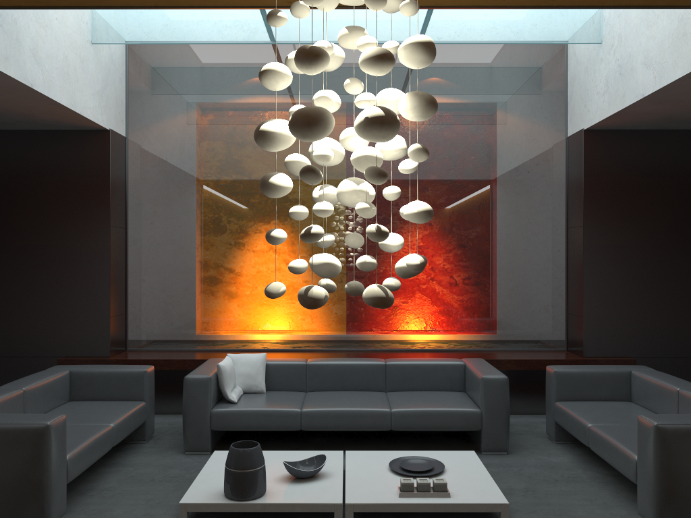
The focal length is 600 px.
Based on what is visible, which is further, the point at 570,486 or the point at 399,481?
the point at 570,486

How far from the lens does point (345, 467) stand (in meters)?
4.27

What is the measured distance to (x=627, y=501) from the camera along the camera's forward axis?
4045mm

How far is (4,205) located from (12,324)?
1253 mm

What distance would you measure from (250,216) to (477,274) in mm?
2653

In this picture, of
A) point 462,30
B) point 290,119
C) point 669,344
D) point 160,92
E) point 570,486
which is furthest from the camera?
point 160,92

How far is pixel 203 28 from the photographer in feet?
19.2

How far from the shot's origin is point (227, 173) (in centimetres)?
677

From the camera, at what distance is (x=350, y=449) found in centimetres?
515

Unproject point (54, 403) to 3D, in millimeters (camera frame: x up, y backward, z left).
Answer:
(-1210, -5004, 2435)

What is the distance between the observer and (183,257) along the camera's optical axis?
22.2ft

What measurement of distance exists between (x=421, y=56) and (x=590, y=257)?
190 inches

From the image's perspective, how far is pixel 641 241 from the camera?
6.28 m

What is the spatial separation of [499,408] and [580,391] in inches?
33.6

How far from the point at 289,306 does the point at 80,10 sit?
11.8ft

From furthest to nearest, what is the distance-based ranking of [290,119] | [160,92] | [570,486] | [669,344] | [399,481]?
[160,92]
[669,344]
[570,486]
[399,481]
[290,119]

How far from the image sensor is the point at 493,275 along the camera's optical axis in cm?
677

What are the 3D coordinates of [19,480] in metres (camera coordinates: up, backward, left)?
(-1.31, -3.54, 1.93)

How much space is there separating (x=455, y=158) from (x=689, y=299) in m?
2.88

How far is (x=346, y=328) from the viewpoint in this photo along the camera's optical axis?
6.77 meters

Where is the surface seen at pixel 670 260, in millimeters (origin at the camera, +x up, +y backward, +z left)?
(-18, -6282, -3411)

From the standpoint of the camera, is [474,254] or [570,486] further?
[474,254]

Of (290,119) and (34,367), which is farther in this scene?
(34,367)
